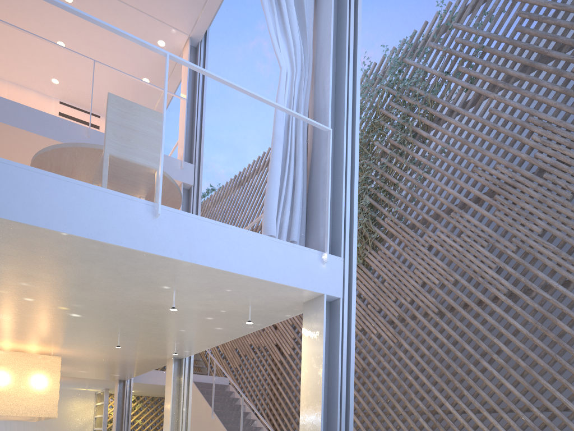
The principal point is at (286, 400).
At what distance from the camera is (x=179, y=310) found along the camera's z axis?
210cm

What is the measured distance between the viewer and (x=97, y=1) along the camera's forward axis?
330 cm

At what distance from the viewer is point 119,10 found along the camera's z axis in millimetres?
3370

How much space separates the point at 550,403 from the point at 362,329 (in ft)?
5.67

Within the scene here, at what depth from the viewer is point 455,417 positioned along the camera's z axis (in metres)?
3.36

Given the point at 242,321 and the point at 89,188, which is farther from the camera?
the point at 242,321

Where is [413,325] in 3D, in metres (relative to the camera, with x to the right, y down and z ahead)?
(1.00, -0.59, 3.64)

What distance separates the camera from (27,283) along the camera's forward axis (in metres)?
1.78

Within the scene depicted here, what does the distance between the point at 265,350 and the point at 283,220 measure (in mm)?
3491

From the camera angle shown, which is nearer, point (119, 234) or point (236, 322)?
point (119, 234)

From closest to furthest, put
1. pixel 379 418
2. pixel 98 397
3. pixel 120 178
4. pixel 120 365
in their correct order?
pixel 120 178, pixel 120 365, pixel 379 418, pixel 98 397

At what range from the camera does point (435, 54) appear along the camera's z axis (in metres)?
3.74

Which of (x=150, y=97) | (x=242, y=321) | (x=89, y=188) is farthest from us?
(x=150, y=97)

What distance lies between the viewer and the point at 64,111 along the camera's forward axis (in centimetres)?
431

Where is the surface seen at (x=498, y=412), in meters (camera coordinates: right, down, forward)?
(1.40, 0.07, 3.06)

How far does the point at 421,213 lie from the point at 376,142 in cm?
97

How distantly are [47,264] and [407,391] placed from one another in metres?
2.75

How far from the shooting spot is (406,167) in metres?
3.89

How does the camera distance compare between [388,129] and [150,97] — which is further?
[150,97]

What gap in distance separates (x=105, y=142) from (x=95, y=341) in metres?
1.56

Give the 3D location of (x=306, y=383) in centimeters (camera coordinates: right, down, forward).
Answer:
(8, -7, 186)

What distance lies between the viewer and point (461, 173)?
3469 millimetres

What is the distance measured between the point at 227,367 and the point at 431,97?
3528 millimetres
